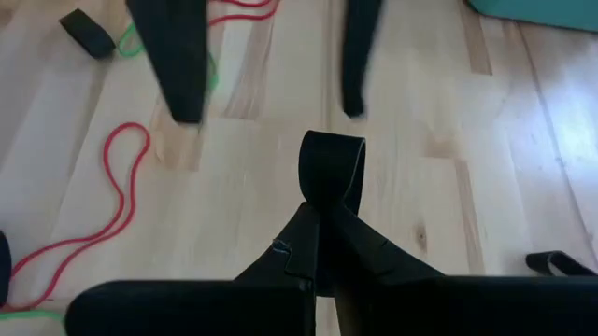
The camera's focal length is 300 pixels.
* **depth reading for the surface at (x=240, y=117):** 24.9 cm
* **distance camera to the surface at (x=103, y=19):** 26.9 cm
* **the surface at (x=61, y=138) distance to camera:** 22.4 cm
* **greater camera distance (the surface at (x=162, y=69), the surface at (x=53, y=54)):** the surface at (x=53, y=54)
